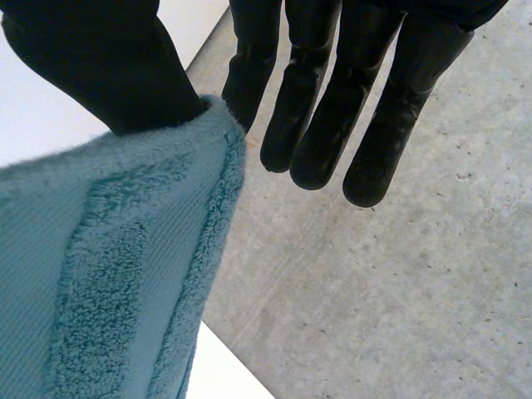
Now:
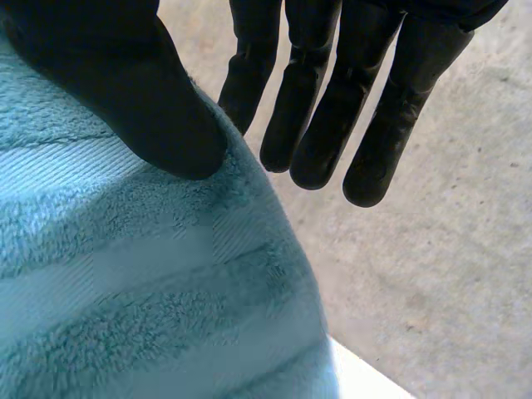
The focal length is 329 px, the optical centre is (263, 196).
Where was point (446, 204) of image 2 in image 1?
[480, 338]
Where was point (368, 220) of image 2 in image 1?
[394, 341]
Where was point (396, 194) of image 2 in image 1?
[425, 318]
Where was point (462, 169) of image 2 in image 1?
[497, 302]
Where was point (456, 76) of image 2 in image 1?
[490, 206]
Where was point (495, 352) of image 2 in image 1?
out of view
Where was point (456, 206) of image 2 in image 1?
[491, 342]
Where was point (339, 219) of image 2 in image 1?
[363, 335]
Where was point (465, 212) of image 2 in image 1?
[502, 350]
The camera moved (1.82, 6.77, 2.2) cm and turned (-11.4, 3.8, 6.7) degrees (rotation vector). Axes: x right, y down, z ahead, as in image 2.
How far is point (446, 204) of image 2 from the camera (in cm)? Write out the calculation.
Match in image 1: (480, 338)
Lens distortion: small
Without the rotation = (480, 338) rotated by (11.4, -3.8, -6.7) degrees = (449, 240)
Parallax in y = 240 - 204 = 36 px
Pixels from centre = 240 - 196 = 44 px
Depth = (focal length * move down - pixels from centre * move ahead) / parallax = (329 * 6.77 - 44 * 2.2) / 36 = (2227.33 - 96.8) / 36 = 2130.53 / 36 = 59.2 cm
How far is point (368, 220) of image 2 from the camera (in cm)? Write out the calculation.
Match in image 1: (394, 341)
Lens distortion: small
Without the rotation = (394, 341) rotated by (11.4, -3.8, -6.7) degrees = (373, 253)
Parallax in y = 253 - 220 = 33 px
Pixels from centre = 253 - 196 = 57 px
Depth = (focal length * move down - pixels from centre * move ahead) / parallax = (329 * 6.77 - 57 * 2.2) / 33 = (2227.33 - 125.4) / 33 = 2101.93 / 33 = 63.7 cm
